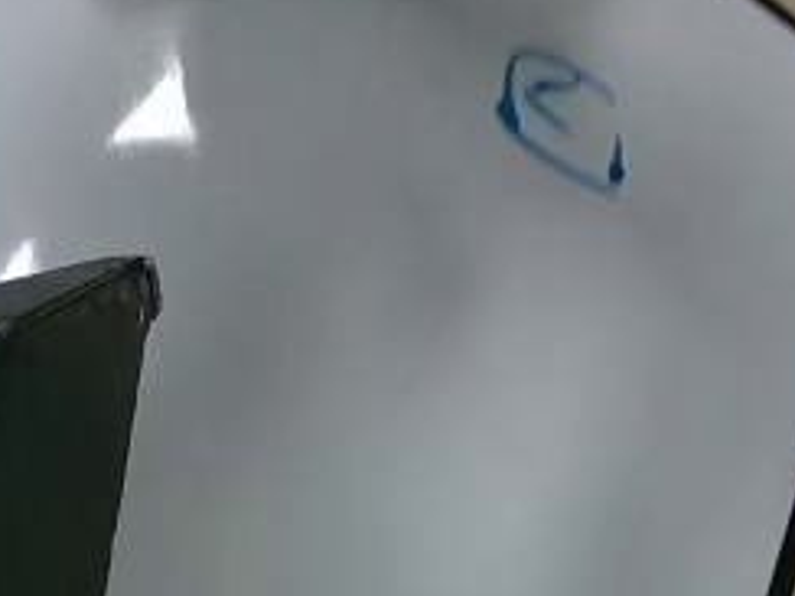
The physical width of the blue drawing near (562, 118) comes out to 28 millimeters.
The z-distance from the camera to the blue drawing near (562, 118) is 245 millimeters.
